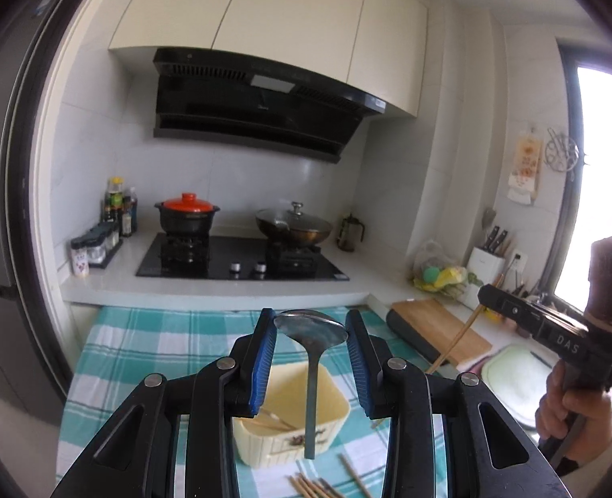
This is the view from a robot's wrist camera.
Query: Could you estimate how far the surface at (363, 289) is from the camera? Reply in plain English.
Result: Relative to the camera, the surface at (363, 289) sits at a depth of 86.6 cm.
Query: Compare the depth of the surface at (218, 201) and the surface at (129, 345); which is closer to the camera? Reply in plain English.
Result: In this photo, of the surface at (218, 201) and the surface at (129, 345), the one closer to the camera is the surface at (129, 345).
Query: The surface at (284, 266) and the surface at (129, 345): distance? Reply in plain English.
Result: The distance separating the surface at (284, 266) and the surface at (129, 345) is roughly 60.6 cm.
